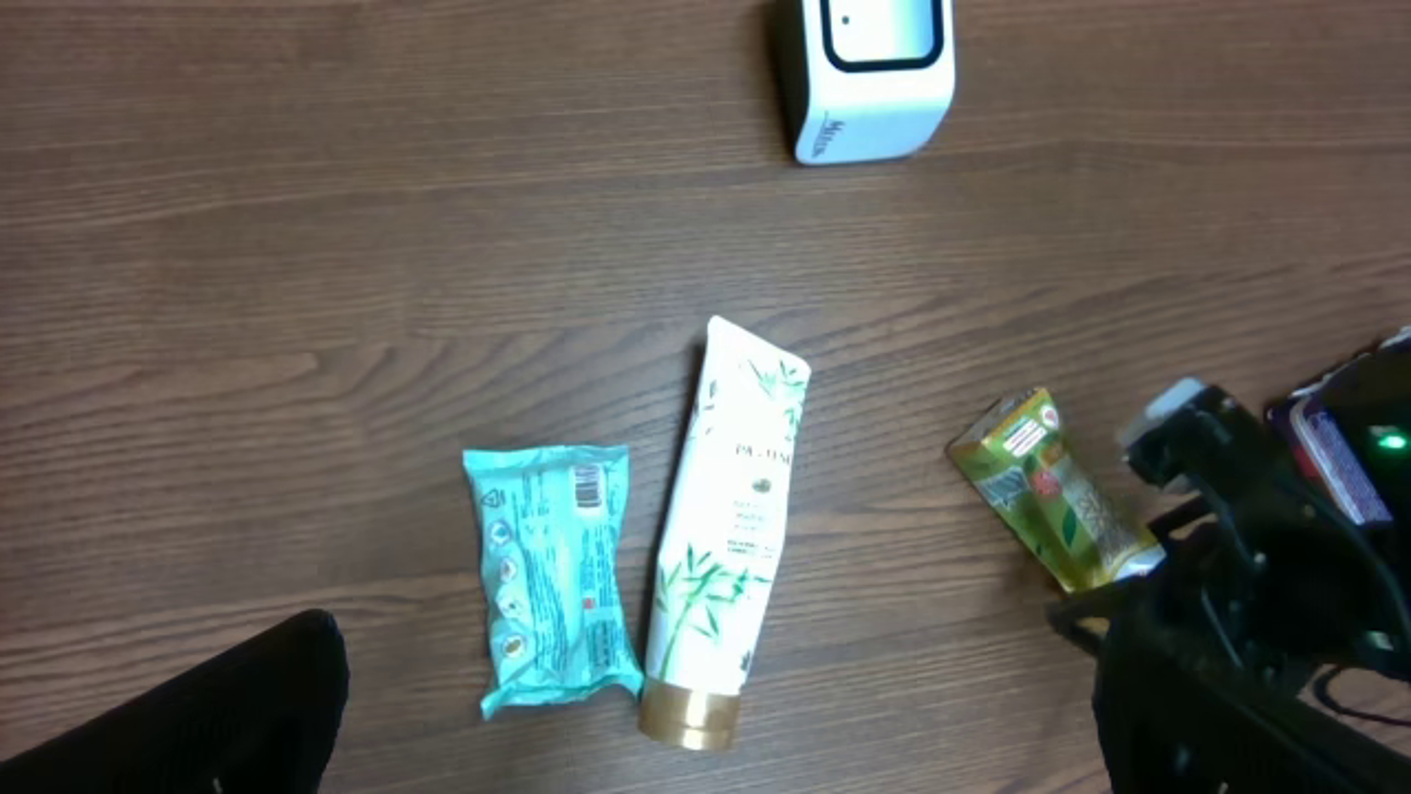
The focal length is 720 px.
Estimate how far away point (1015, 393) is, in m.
0.444
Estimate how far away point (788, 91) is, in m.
0.436
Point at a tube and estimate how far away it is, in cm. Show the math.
Pixel: (722, 537)
Opposite edges: (678, 743), (765, 343)
Apparent size = sqrt((765 - 678)**2 + (743 - 343)**2) = 409 px
Real size ~ 20.3 cm
Distance from the camera = focal length * real size / apparent size = 720 * 20.3 / 409 = 35.7 cm
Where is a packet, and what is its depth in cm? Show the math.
Pixel: (552, 492)
Opposite edges: (544, 447), (562, 703)
Apparent size = sqrt((562 - 544)**2 + (703 - 447)**2) = 257 px
Real size ~ 12.7 cm
Distance from the camera = focal length * real size / apparent size = 720 * 12.7 / 257 = 35.6 cm
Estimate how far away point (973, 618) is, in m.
0.413
